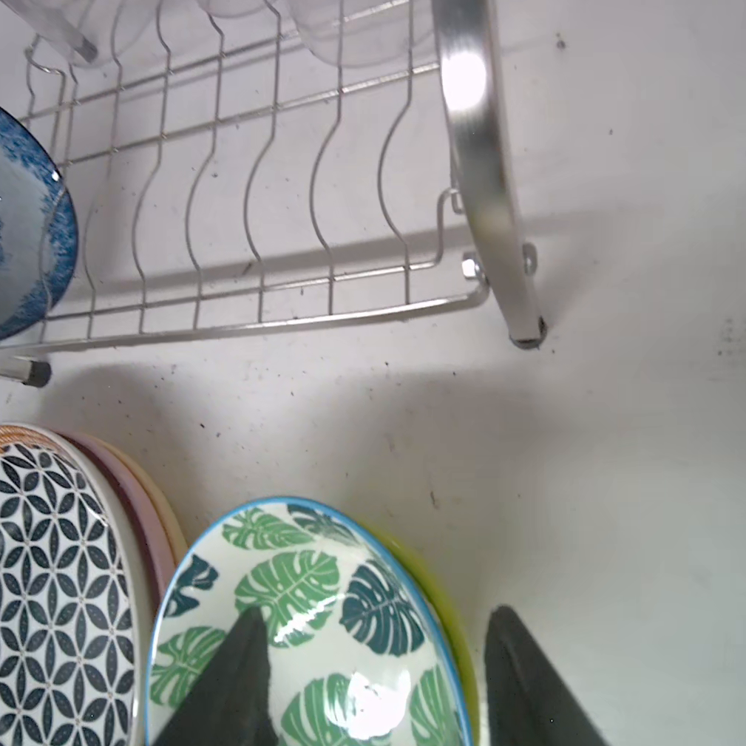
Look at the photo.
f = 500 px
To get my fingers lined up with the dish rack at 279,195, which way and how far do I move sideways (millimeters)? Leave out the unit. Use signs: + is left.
+53
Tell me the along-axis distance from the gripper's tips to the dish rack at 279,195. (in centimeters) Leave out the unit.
23
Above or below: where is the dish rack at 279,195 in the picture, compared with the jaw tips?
above
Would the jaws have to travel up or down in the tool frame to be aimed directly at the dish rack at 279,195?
up
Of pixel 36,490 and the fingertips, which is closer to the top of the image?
pixel 36,490
